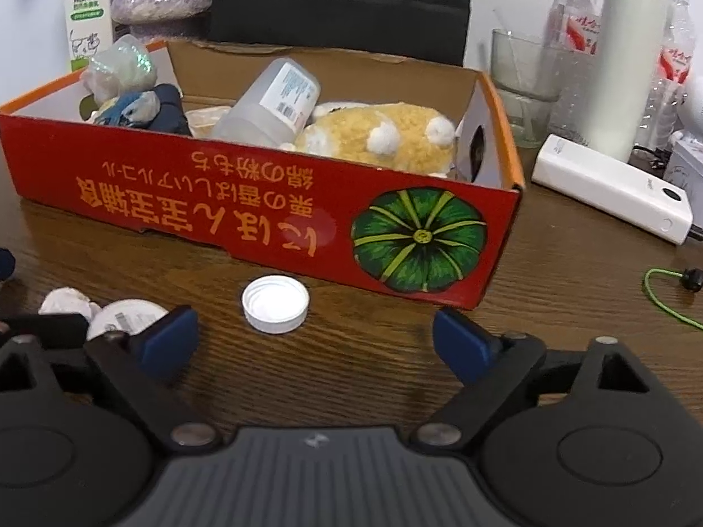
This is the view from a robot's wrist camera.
**Question:** If pixel size alone were used to judge real size, would that method overestimate or underestimate the white round disc relative to the plastic bottle at pixel <270, 111>?
**Answer:** overestimate

**Question:** Looking from the camera, on which side of the white flask would you fail to find the white round disc, right or left?
**Answer:** right

**Question:** From the viewpoint of someone looking back toward the camera, is the plush toy right of the white power bank?
**Answer:** yes

**Question:** First claim: the white round disc is nearer the camera than the white power bank. Second claim: the white power bank is nearer the camera than the white round disc. Which is true, the second claim or the first claim?
**Answer:** the first claim

**Question:** Would the white round disc sit on the left once the photo is rotated through 180 degrees?
**Answer:** no

**Question:** Once the picture is rotated 180 degrees, which would have the smaller top-origin y pixel value, the crumpled white wad or the white flask?
**Answer:** the crumpled white wad

